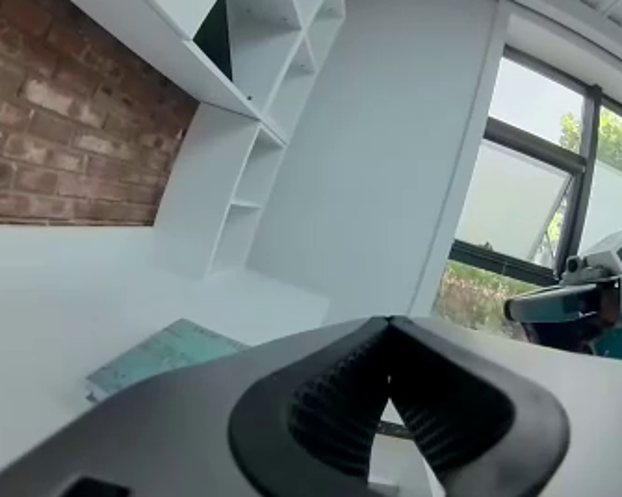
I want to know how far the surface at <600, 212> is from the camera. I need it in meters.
1.355 meters
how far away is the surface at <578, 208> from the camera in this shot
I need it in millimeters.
1340 millimeters
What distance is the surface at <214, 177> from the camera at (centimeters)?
82.4 centimeters
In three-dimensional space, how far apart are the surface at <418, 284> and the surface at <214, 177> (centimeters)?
105.5 centimeters
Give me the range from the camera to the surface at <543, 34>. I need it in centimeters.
104.8 centimeters
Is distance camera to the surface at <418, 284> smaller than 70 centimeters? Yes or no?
No
